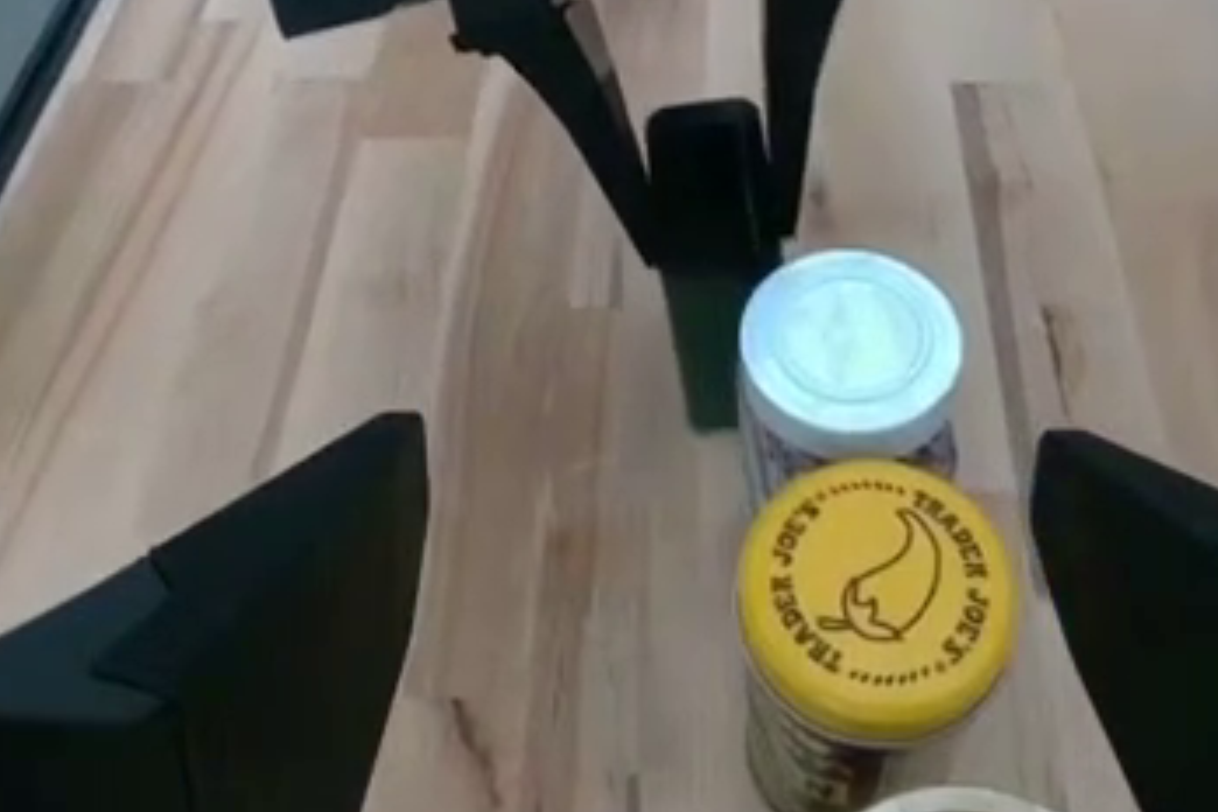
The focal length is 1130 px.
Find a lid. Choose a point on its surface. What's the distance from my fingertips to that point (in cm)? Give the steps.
Where the fingertips would meet: at (739, 472), depth ~ 10.9 cm
Lid: at (873, 572), depth ~ 19.7 cm
Forward = object depth - fingertip depth = 19.7 - 10.9 = 8.8 cm
Right of the fingertips ~ 3.2 cm
Down from the fingertips ~ 3.3 cm
Total distance = sqrt(forward**2 + right**2 + down**2) = sqrt(8.8**2 + 3.2**2 + 3.3**2) = 9.9 cm
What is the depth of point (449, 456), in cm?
34.6
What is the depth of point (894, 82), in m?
0.423
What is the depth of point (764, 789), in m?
0.273
